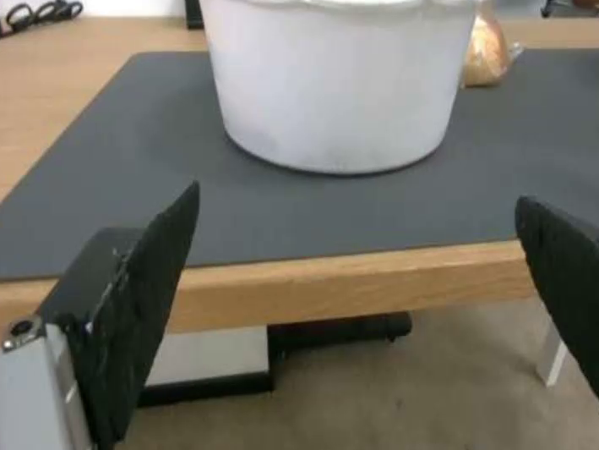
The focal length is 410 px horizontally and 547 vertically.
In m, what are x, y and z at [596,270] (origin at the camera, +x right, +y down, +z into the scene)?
(0.070, 0.008, 0.092)

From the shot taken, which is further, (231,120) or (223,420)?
(223,420)

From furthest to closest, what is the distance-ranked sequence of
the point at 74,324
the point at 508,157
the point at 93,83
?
the point at 93,83, the point at 508,157, the point at 74,324

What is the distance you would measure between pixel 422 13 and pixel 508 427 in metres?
1.082

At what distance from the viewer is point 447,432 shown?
1071mm

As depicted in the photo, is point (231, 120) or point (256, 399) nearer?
point (231, 120)

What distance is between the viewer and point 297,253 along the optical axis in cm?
24.6

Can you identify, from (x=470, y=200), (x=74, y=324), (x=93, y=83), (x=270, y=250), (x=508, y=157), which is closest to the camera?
(x=74, y=324)

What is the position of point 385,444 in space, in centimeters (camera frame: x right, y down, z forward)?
(22.4, 42.3, 105.4)

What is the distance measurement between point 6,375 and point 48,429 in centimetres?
1.4

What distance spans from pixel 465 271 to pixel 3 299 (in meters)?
0.255

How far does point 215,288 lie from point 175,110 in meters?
0.222

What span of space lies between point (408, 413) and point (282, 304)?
99.4 centimetres

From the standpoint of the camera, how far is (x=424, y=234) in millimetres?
259

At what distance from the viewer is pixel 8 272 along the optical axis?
0.227m

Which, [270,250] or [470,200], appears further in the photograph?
[470,200]

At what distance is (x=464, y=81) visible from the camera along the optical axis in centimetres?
46.0

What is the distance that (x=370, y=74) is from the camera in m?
0.265

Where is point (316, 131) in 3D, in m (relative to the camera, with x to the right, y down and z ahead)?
(0.012, -0.049, 0.285)

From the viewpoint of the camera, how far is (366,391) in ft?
3.824

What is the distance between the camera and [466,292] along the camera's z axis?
25.0cm

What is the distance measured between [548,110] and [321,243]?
12.58 inches

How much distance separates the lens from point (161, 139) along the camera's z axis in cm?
35.5
